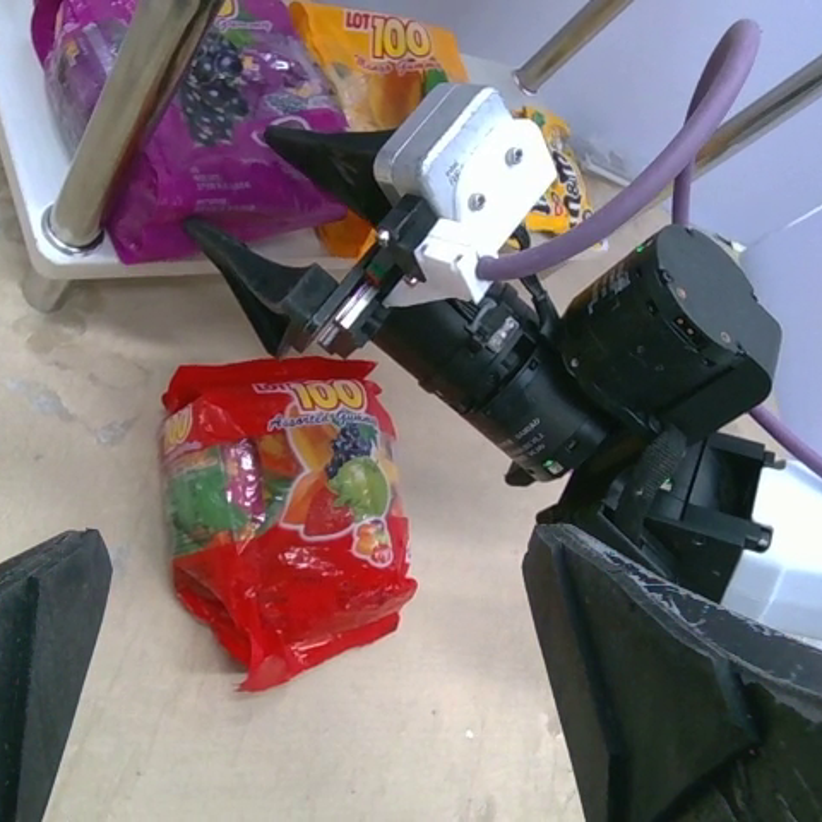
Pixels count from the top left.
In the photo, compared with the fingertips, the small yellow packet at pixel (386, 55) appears higher.
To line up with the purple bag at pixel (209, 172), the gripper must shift left.
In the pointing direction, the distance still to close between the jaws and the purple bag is 9.6 inches.
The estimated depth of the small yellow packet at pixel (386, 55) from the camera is 18.5 inches.
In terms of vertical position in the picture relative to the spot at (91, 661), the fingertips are further up.
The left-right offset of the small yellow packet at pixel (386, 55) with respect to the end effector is 1.0 inches to the right.
